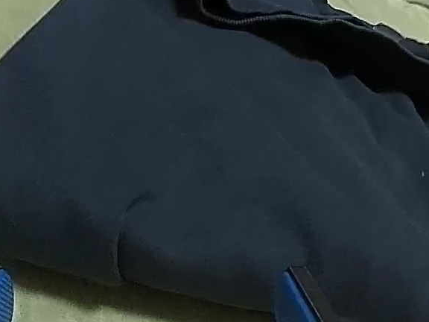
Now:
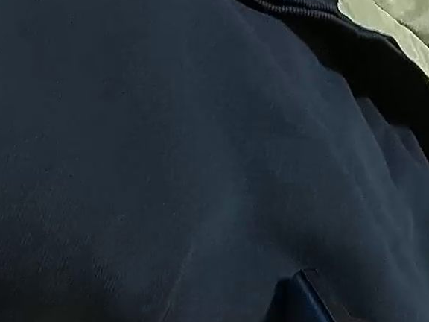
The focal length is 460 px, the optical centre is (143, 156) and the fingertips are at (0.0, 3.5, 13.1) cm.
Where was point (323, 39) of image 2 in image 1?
[296, 36]
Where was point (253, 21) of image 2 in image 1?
[222, 39]
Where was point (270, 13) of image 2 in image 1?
[236, 28]
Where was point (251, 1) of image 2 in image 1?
[217, 22]
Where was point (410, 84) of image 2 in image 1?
[387, 53]
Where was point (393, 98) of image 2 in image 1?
[377, 70]
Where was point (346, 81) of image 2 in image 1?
[325, 66]
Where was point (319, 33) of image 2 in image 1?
[289, 32]
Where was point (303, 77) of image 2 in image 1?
[272, 73]
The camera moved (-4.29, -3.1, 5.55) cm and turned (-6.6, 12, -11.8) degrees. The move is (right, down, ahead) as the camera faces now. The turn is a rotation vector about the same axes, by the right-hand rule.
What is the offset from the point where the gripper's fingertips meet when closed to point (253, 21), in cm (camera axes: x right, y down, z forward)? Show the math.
Same point in image 1: (222, 39)
Lens distortion: large, but it has little effect on this depth
Without the rotation = (222, 39) rotated by (6.6, -12, 11.8) degrees = (155, -7)
Shift in x = 155 - 253 = -98 px
Pixels from centre = 155 - 143 = 12 px
Depth = (focal length · move right - pixels from centre · move ahead) / shift = (460 · (-4.29) - 12 · 5.55) / (-98) = (-1973.4 - 66.6) / (-98) = -2040 / (-98) = 20.8 cm
Right of the camera ≈ 5.2 cm
Down from the camera ≈ -6.4 cm
Offset = (right, down, depth) - fingertips = (5.2, -6.4, 20.8) - (0.0, 3.5, 13.1) = (5.2, -9.9, 7.7) cm
Would closing now pinch that exact spot? no
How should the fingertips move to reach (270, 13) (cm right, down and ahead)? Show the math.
Same point in image 1: (236, 28)
Lens distortion: large, but it has little effect on this depth
Without the rotation = (236, 28) rotated by (6.6, -12, 11.8) degrees = (170, -14)
Shift in x = 170 - 270 = -100 px
Pixels from centre = 170 - 143 = 27 px
Depth = (focal length · move right - pixels from centre · move ahead) / shift = (460 · (-4.29) - 27 · 5.55) / (-100) = (-1973.4 - 149.85) / (-100) = -2123.25 / (-100) = 21.2 cm
Right of the camera ≈ 6.2 cm
Down from the camera ≈ -7.0 cm
Offset = (right, down, depth) - fingertips = (6.2, -7.0, 21.2) - (0.0, 3.5, 13.1) = (6.2, -10.5, 8.1) cm
Would closing now pinch that exact spot? no
